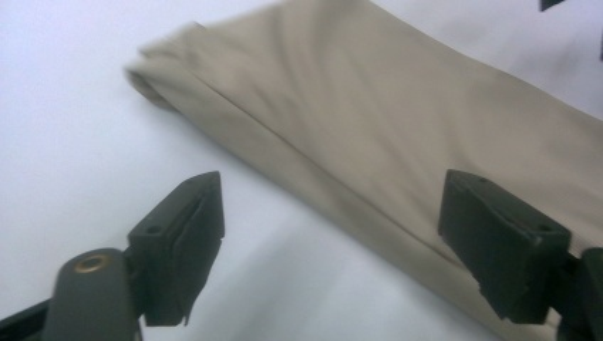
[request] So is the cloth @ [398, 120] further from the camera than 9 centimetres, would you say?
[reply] Yep
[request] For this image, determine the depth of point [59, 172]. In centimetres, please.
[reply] I'd estimate 14.9 centimetres.
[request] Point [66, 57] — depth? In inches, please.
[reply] Its depth is about 7.8 inches.
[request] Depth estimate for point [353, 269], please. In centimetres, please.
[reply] The depth is 13.2 centimetres.
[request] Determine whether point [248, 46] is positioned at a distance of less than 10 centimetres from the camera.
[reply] Nope
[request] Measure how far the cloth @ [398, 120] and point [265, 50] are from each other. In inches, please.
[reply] Close to 3.6 inches.
